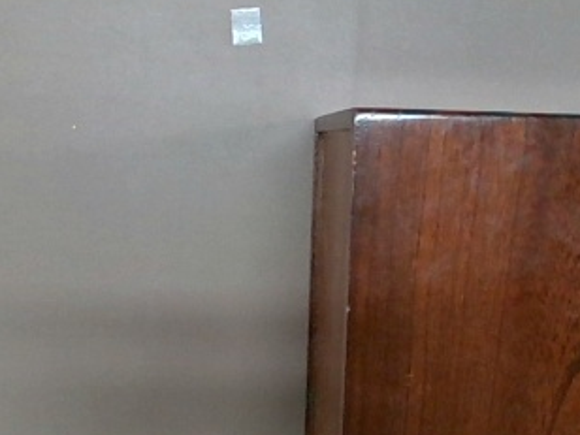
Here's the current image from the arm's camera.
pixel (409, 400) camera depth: 42.5 centimeters.
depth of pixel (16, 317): 60.7 centimeters.
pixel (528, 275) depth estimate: 42.4 centimeters.
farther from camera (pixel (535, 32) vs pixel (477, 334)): Pixel (535, 32).
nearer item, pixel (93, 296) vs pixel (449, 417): Pixel (449, 417).
